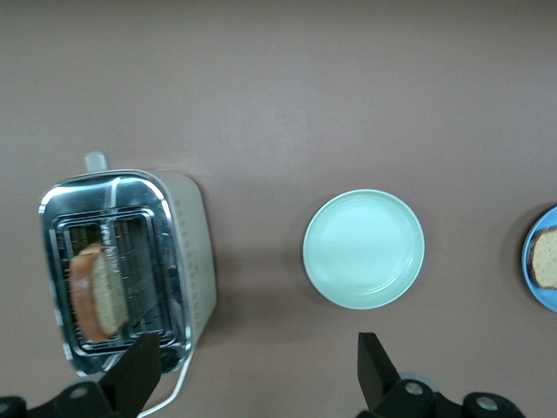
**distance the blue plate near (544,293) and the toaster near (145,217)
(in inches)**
roughly 25.2 inches

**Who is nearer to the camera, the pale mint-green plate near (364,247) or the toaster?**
The toaster sits closer.

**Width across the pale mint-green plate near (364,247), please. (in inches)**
Something like 7.8 inches.

